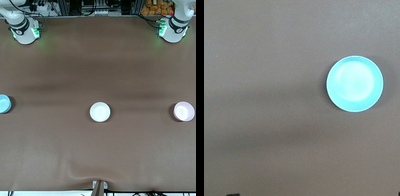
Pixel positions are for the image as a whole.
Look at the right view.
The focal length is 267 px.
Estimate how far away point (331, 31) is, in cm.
58.5
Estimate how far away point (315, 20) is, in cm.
58.0
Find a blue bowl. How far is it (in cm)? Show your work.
Pixel: (354, 84)
Edge pixels: (326, 84), (383, 84)
Apparent size = 383 - 326 = 57 px
Actual size: about 12.6 cm
Depth = focal length * actual size / apparent size = 267 * 12.6 / 57 = 59.0 cm
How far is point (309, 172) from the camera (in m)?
0.653
